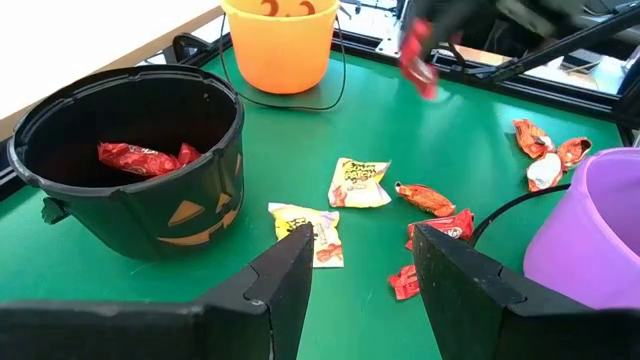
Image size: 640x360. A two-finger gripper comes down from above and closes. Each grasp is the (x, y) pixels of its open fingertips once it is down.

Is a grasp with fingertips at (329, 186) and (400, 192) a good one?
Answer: No

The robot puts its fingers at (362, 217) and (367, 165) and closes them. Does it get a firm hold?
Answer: Yes

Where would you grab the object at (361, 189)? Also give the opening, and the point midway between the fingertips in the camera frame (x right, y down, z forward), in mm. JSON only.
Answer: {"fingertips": [[325, 175], [393, 176]], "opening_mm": 88, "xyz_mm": [48, -10, 417]}

